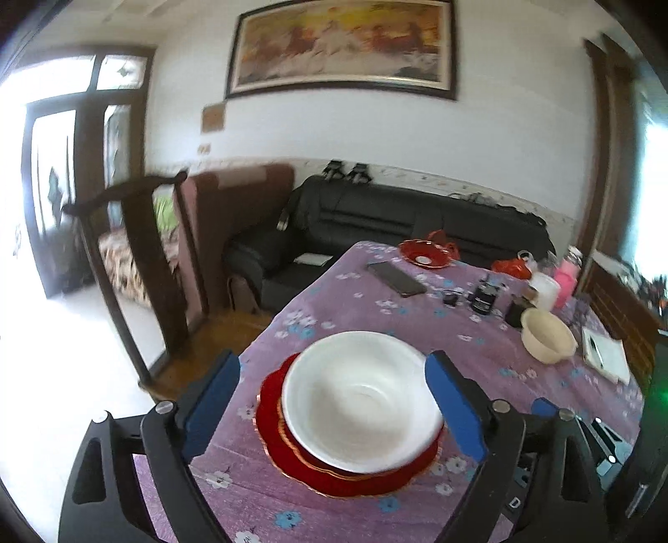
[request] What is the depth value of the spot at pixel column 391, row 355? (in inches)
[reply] 10.4 in
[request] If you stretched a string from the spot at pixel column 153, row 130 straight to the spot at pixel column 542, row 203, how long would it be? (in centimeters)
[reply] 392.1 cm
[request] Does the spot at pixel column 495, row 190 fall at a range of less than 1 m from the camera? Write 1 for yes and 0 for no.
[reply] 0
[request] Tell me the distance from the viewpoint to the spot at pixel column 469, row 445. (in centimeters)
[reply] 6.4 cm
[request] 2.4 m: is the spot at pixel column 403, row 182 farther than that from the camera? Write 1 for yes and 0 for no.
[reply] 0
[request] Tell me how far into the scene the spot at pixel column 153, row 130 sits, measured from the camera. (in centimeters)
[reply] 208.5 cm
